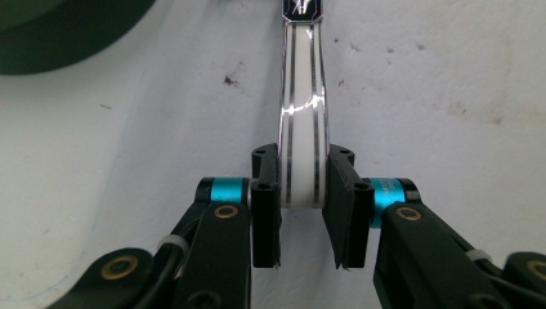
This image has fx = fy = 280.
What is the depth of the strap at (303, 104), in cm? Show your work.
Actual span ≈ 1.4 cm
Edge pixels: (281, 104), (326, 104)
Span in pixels = 326 - 281 = 45 px
Distance = focal length × actual span / span in pixels = 280 × 1.4 / 45 = 8.7 cm
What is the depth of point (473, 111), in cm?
12.5
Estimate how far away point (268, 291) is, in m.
0.12
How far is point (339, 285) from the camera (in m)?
0.12
